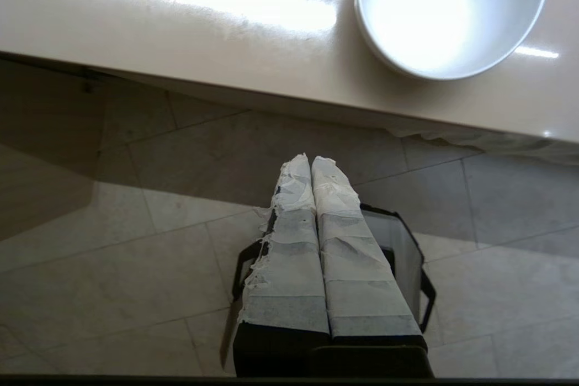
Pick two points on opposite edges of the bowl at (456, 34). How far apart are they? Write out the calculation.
Real size ≈ 9.9 cm
Opposite edges: (363, 34), (527, 34)
Size in pixels = 527 − 363 = 164 px
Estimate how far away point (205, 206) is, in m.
1.25
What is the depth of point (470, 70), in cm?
22.7
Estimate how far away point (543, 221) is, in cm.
122.3
